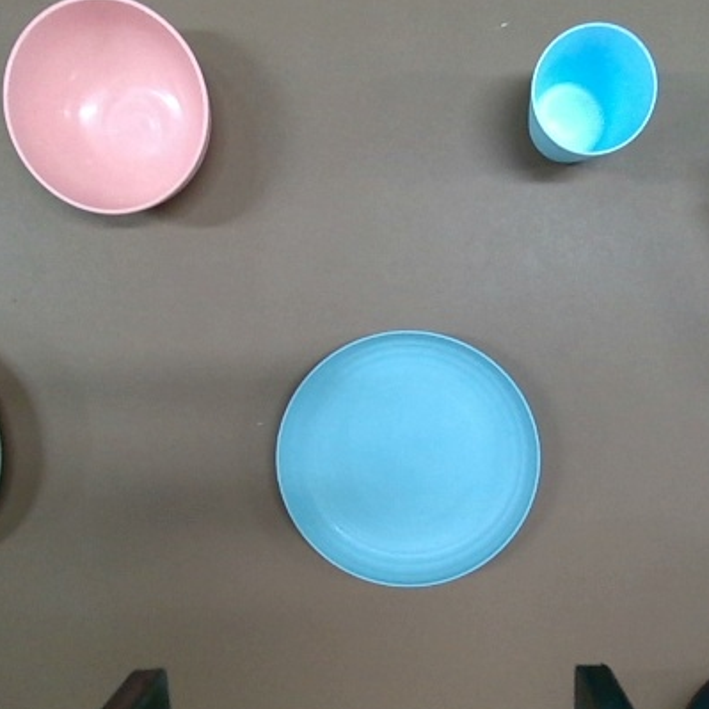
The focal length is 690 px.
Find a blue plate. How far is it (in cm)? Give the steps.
Location: (409, 462)
Endpoints: (278, 458), (539, 458)
Size in the image = 539 - 278 = 261 px
True size ≈ 20.2 cm
Distance from the camera = focal length · true size / size in the image = 690 · 20.2 / 261 = 53.4 cm
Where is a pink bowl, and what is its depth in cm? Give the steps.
Location: (105, 86)
Endpoints: (4, 105), (208, 105)
Size in the image = 208 - 4 = 204 px
True size ≈ 13.3 cm
Distance from the camera = focal length · true size / size in the image = 690 · 13.3 / 204 = 45.0 cm
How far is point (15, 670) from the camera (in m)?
0.576
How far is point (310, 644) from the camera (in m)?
0.570
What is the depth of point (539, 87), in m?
0.474
